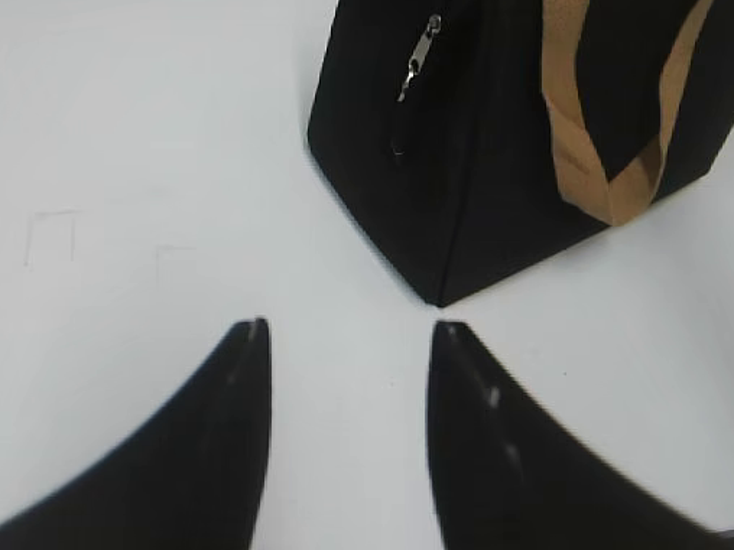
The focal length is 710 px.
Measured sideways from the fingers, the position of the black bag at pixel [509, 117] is 7 cm right.
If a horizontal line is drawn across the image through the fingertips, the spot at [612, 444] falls below it.
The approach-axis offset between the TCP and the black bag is 21 cm.
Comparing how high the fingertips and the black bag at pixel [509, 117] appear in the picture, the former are lower.
